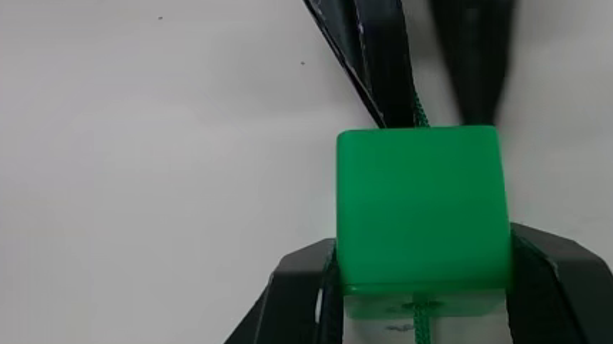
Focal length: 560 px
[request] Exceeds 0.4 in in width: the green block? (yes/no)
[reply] yes
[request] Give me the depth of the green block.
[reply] roughly 3.3 in
